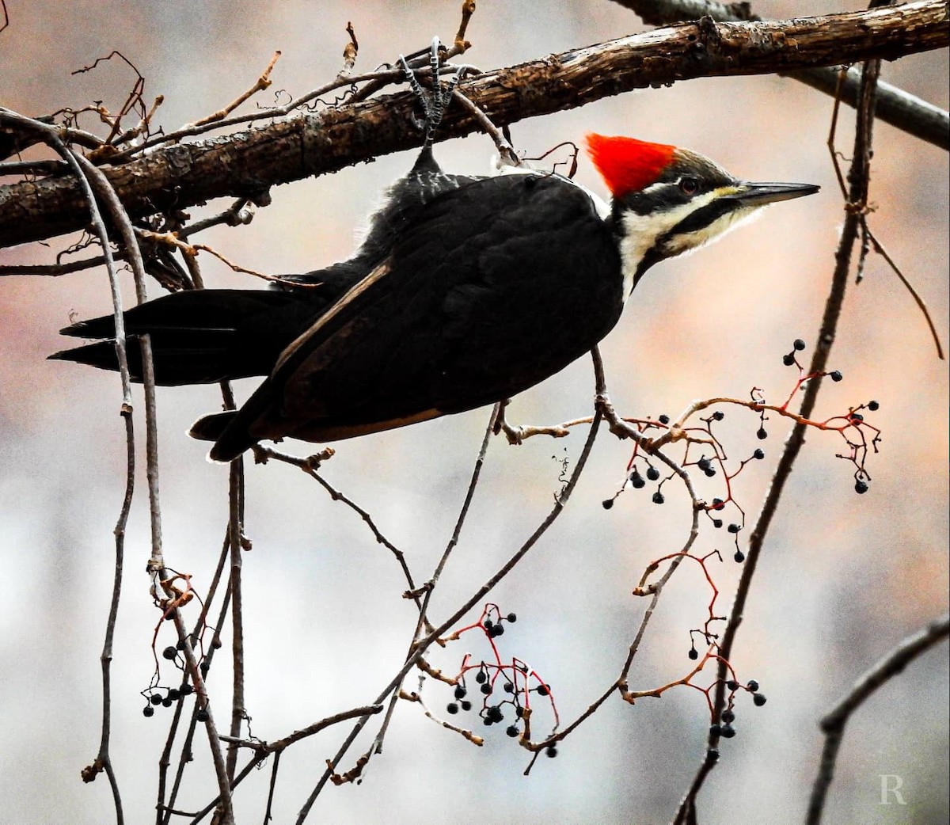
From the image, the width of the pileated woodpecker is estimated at 130mm.
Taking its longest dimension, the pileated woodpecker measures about 431mm.
